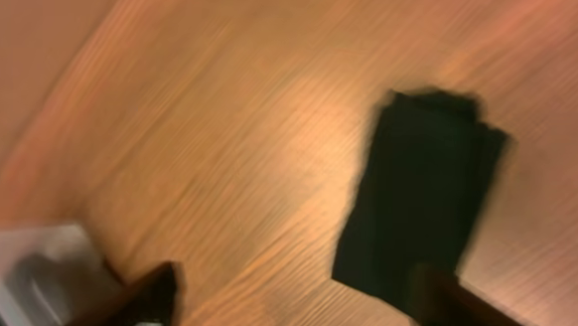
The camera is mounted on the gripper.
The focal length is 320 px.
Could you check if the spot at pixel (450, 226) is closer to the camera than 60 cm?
Yes
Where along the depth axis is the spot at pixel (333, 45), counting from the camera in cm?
34.2 cm
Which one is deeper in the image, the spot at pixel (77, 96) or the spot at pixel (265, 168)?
The spot at pixel (77, 96)
